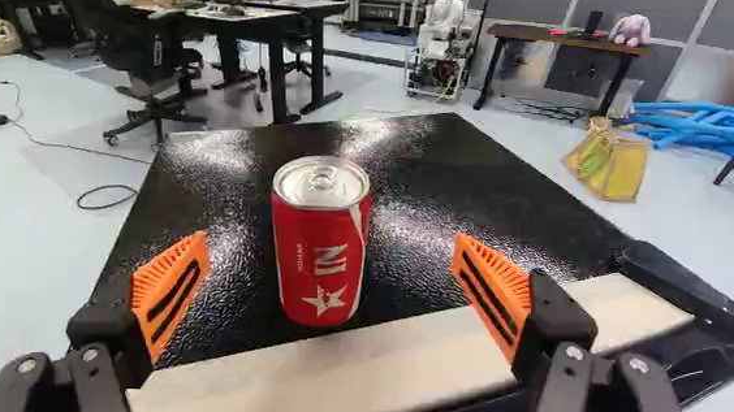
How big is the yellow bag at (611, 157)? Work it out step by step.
Physical size ≈ 33.5 cm
Edges: (591, 192), (624, 136)
Size in pixels = √((624 − 591)² + (192 − 136)²) = 65 px
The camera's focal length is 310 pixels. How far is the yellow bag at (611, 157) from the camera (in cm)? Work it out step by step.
Depth = focal length × physical size / size in pixels = 310 × 33.5 / 65 = 159.8 cm
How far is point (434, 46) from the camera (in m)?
2.682
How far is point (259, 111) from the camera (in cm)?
259.9
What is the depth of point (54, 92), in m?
2.749
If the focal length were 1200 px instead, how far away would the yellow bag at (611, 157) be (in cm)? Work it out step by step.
Depth = focal length × physical size / size in pixels = 1200 × 33.5 / 65 = 618.5 cm
